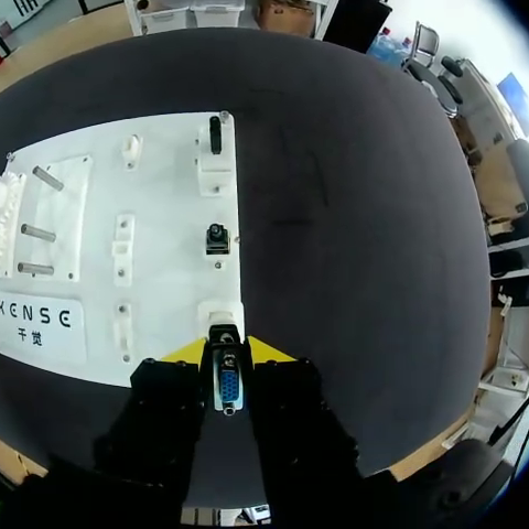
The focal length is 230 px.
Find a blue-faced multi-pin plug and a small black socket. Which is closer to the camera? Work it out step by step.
Blue-faced multi-pin plug: at (226, 388), depth ≈ 9.3 cm
Small black socket: at (218, 236), depth ≈ 16.1 cm
Compare the depths: 9.3 < 16.1
Closer to the camera: blue-faced multi-pin plug
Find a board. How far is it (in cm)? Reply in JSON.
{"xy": [163, 198], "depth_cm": 18.3}
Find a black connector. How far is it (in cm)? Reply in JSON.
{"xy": [215, 135], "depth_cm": 14.8}
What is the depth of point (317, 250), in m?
0.198
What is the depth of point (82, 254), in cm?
17.1
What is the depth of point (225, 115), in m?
0.192
